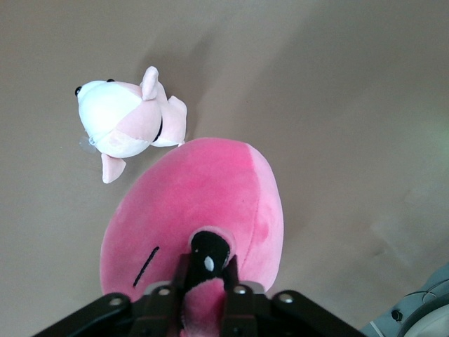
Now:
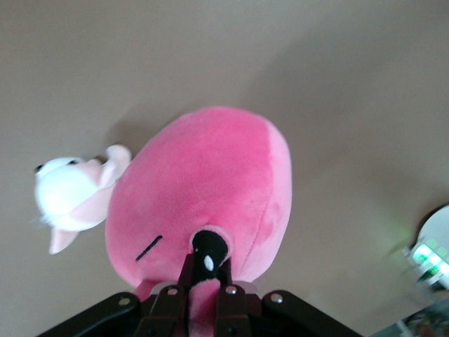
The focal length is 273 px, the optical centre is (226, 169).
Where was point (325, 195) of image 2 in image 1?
[376, 101]
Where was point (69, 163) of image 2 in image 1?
[108, 81]
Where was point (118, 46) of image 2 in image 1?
out of view
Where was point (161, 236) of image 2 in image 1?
moved
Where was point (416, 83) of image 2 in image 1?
out of view
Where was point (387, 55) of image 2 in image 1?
out of view
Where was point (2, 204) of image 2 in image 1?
[45, 169]
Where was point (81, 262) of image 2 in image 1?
hidden
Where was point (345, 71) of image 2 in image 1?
out of view
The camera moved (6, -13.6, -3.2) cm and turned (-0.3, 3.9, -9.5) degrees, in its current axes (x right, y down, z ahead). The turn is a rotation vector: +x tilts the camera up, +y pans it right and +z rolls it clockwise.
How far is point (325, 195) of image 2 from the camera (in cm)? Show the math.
Match in image 1: (376, 101)
Lens distortion: small
With the camera's turn undone = (376, 101) rotated by (0.3, -3.9, 9.5) degrees = (362, 125)
Disparity in y = 125 − 195 = -70 px
Pixels from centre = 125 − 169 = -44 px
Depth = (focal length × move down − pixels from centre × move ahead) ÷ disparity = (273 × (-13.6) − (-44) × (-3.2)) ÷ (-70) = (-3712.8 − 140.8) ÷ (-70) = -3853.6 ÷ (-70) = 55.1 cm
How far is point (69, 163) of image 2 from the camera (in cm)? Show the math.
Match in image 1: (108, 81)
Lens distortion: small
With the camera's turn undone = (108, 81) rotated by (0.3, -3.9, 9.5) degrees = (102, 56)
Disparity in y = 56 − 163 = -107 px
Pixels from centre = 56 − 169 = -113 px
Depth = (focal length × move down − pixels from centre × move ahead) ÷ disparity = (273 × (-13.6) − (-113) × (-3.2)) ÷ (-107) = (-3712.8 − 361.6) ÷ (-107) = -4074.4 ÷ (-107) = 38.1 cm
